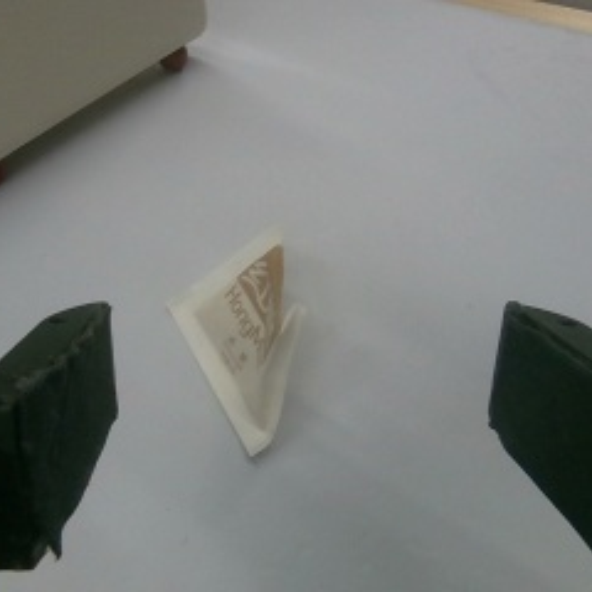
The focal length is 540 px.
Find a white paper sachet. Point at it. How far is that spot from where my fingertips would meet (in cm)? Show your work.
Where the fingertips would meet: pixel (295, 327), depth ~ 11.2 cm
White paper sachet: pixel (238, 326), depth ~ 17.8 cm
Forward = object depth - fingertip depth = 17.8 - 11.2 = 6.6 cm
Right of the fingertips ~ -1.4 cm
Down from the fingertips ~ 0.4 cm
Straight-line distance = sqrt(forward**2 + right**2 + down**2) = sqrt(6.6**2 + (-1.4)**2 + 0.4**2) = 6.8 cm
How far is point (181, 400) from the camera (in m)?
0.18
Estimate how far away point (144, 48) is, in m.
0.26
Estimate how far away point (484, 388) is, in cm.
17.3
